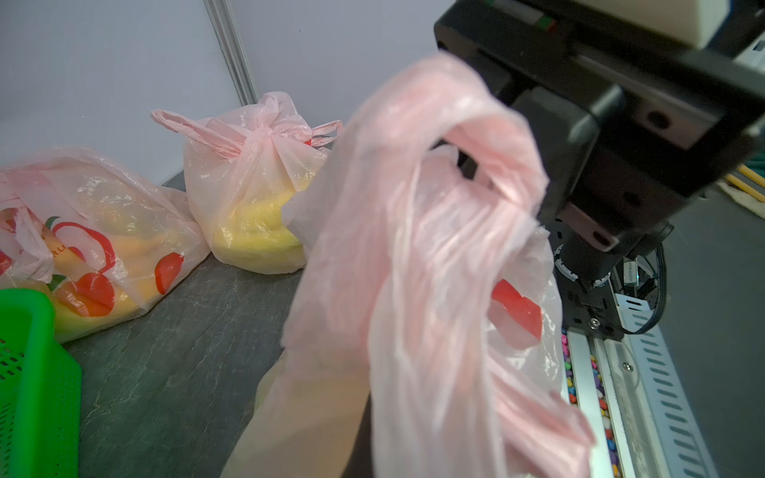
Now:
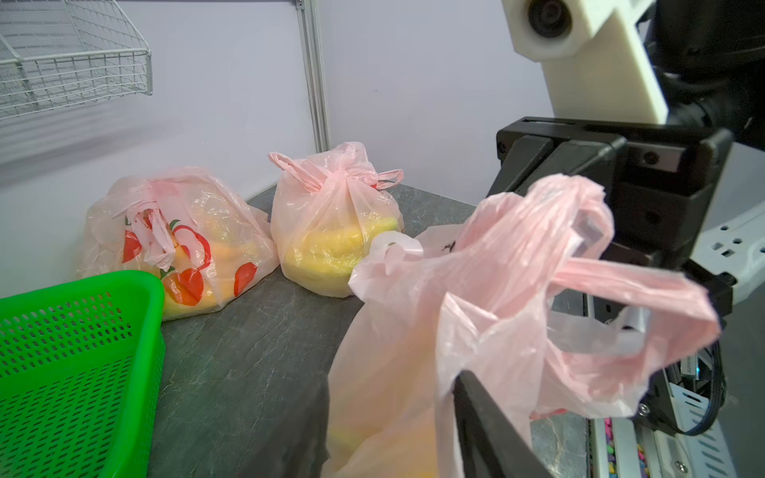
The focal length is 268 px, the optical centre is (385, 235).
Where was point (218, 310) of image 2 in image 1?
[144, 314]
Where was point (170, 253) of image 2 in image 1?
[46, 260]
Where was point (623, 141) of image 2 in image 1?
moved
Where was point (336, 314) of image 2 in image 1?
[286, 291]
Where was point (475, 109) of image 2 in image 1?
[413, 42]
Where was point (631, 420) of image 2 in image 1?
[584, 335]
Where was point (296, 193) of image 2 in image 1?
[210, 162]
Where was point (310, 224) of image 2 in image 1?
[235, 196]
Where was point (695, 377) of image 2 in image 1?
[635, 283]
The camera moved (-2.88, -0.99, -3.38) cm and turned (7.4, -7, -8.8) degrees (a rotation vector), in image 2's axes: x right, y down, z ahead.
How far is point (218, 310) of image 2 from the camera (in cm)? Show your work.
Match in image 1: (144, 314)
Lens distortion: small
Without the rotation = (144, 314) rotated by (-7.4, 7, 8.8) degrees = (180, 309)
Disparity in x = 180 - 218 = -38 px
Pixels from centre = 180 - 385 = -205 px
Depth = (focal length · move right - pixels from centre · move ahead) / disparity = (268 · (-2.88) - (-205) · (-3.38)) / (-38) = (-771.84 - 692.9) / (-38) = -1464.74 / (-38) = 38.5 cm
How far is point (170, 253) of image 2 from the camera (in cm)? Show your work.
Match in image 1: (46, 260)
Lens distortion: small
Without the rotation = (46, 260) rotated by (-7.4, 7, 8.8) degrees = (116, 246)
Disparity in x = 116 - 170 = -54 px
Pixels from centre = 116 - 385 = -269 px
Depth = (focal length · move right - pixels from centre · move ahead) / disparity = (268 · (-2.88) - (-269) · (-3.38)) / (-54) = (-771.84 - 909.22) / (-54) = -1681.06 / (-54) = 31.1 cm
